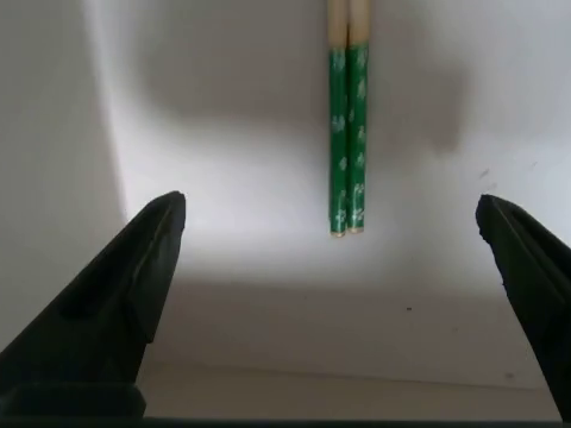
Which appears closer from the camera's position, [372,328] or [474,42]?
[474,42]

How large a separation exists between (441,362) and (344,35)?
173mm

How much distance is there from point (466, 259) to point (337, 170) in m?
0.078

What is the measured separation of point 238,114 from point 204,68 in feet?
0.076

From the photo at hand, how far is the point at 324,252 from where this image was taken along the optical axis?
190 mm

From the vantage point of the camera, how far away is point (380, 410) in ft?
0.636

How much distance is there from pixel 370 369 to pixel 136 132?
173 mm

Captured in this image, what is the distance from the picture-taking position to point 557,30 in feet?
0.450

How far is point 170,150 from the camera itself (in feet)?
0.591

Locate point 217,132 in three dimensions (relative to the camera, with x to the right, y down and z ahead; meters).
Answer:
(-0.030, -0.036, 0.174)

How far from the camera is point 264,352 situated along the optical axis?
21.9cm

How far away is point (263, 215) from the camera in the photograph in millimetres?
187

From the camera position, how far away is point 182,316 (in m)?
0.217

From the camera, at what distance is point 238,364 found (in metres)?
0.225

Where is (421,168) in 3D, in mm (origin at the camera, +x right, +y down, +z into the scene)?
(59, -20, 166)

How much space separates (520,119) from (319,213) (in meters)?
0.093

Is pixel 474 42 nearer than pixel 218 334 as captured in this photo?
Yes

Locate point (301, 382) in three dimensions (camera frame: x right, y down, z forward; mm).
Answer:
(9, 92, 213)

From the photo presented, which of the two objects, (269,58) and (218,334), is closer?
(269,58)

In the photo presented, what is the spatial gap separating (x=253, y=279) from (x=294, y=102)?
9.1 cm

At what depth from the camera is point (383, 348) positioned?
0.683 ft
